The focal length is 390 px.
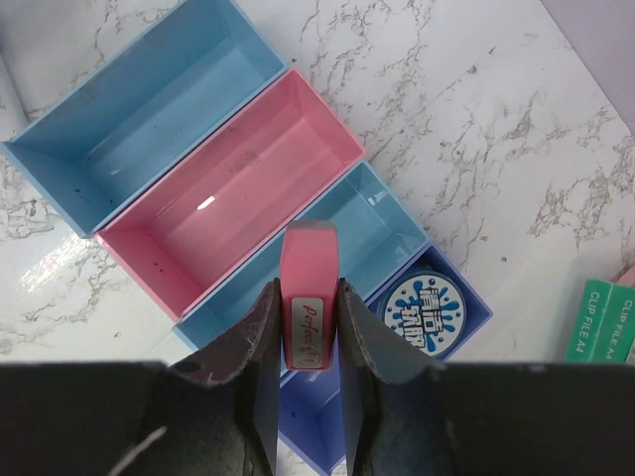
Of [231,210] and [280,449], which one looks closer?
[231,210]

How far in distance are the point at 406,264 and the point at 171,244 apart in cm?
18.5

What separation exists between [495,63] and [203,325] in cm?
33.0

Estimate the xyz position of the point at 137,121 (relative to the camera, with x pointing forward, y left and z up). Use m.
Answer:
(0.303, 0.141, 0.092)

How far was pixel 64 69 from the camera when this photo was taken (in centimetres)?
29.8

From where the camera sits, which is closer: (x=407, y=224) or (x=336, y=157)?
(x=407, y=224)

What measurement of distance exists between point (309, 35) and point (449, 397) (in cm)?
33.7

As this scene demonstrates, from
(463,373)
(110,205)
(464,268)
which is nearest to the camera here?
(463,373)

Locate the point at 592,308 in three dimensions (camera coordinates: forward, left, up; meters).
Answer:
(0.323, -0.234, -0.059)

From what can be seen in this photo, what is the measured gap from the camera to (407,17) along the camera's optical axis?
0.327 m

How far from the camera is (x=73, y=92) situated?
0.234 metres

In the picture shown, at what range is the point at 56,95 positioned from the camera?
0.978 ft

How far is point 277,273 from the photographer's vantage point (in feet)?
1.066

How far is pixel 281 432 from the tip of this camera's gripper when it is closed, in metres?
0.154

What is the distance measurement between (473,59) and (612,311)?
0.243 m

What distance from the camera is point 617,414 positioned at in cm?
3.1

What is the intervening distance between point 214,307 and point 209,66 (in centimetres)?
19.5

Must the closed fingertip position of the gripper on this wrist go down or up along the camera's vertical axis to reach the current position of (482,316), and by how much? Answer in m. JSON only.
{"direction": "down", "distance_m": 0.036}

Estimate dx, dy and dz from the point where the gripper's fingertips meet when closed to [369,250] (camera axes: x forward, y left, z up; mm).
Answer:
(183, -48, 11)

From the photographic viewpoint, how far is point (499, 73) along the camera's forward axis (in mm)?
341

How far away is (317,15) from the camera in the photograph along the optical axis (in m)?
0.318

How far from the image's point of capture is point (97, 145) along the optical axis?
0.984 feet

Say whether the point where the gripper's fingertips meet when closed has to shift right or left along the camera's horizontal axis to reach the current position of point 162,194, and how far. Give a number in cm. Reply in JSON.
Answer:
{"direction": "left", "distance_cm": 10.5}

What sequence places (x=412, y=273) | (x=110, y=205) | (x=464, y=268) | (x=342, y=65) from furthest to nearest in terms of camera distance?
(x=464, y=268), (x=342, y=65), (x=110, y=205), (x=412, y=273)

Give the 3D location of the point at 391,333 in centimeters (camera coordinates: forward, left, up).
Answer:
(9.5, -1.8, -2.3)

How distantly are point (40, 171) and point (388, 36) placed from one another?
0.923 feet

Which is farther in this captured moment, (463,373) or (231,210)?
(231,210)
